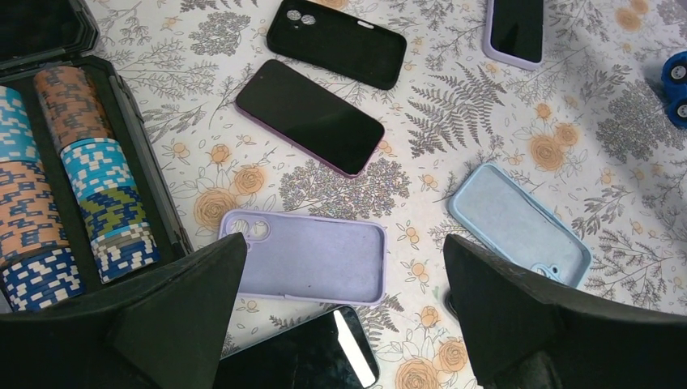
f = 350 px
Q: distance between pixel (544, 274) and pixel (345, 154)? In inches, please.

9.3

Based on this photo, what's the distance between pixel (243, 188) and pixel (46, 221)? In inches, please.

5.7

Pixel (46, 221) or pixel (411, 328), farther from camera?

pixel (411, 328)

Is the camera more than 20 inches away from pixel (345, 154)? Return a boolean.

false

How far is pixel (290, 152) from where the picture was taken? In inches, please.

13.8

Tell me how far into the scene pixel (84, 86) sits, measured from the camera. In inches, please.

10.7

